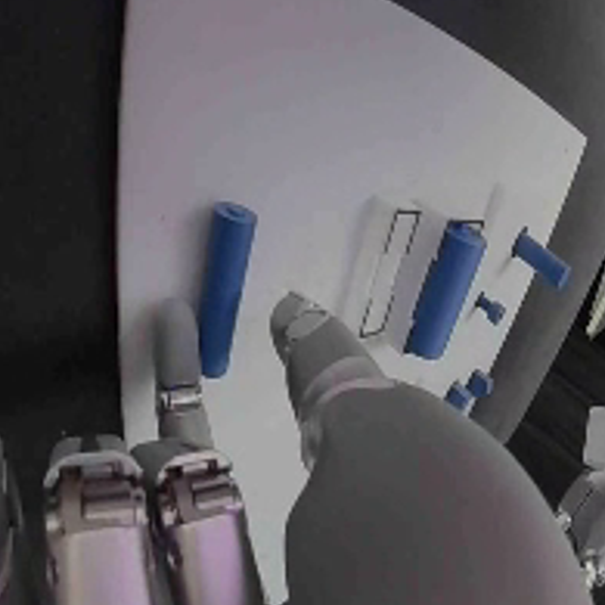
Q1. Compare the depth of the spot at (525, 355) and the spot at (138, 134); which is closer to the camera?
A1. the spot at (138, 134)

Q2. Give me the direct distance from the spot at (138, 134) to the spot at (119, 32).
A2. approx. 2.4 centimetres

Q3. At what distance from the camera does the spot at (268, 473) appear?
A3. approx. 22.6 centimetres

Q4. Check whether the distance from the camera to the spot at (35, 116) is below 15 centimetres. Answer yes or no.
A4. yes

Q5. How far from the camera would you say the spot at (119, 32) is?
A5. approx. 9.9 centimetres

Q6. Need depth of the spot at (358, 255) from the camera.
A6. approx. 19.6 centimetres

